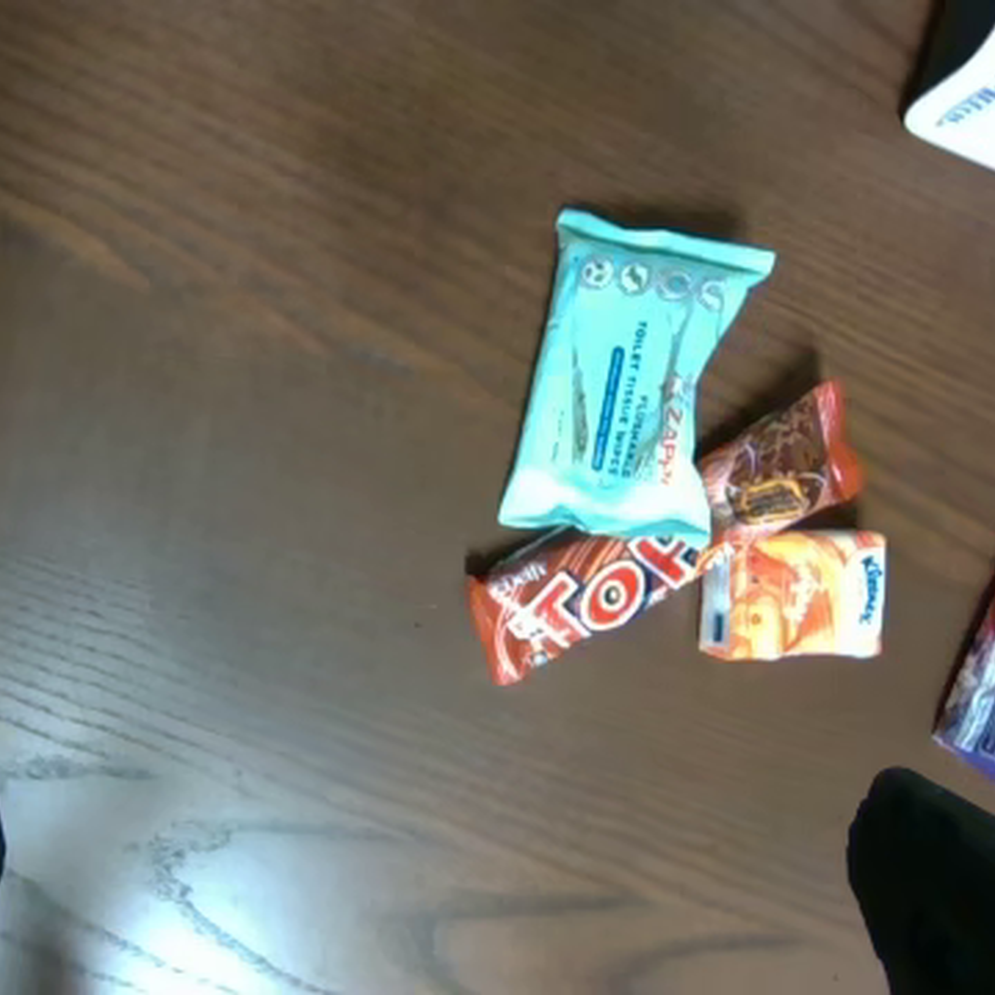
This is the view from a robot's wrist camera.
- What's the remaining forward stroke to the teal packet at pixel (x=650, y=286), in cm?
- 27.6 cm from the fingertips.
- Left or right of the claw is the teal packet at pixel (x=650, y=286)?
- Right for the teal packet at pixel (x=650, y=286).
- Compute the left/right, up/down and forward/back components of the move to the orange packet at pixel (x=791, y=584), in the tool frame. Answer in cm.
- You'd move 15.4 cm right, 12.3 cm down and 24.8 cm forward.
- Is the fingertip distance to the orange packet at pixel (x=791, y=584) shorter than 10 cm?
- Nope.
